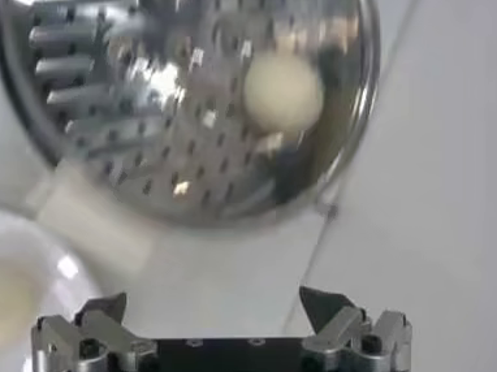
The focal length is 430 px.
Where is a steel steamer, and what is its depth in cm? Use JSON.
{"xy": [31, 72], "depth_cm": 30.7}
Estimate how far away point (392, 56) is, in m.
0.628
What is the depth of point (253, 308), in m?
0.548
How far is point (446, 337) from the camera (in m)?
0.654
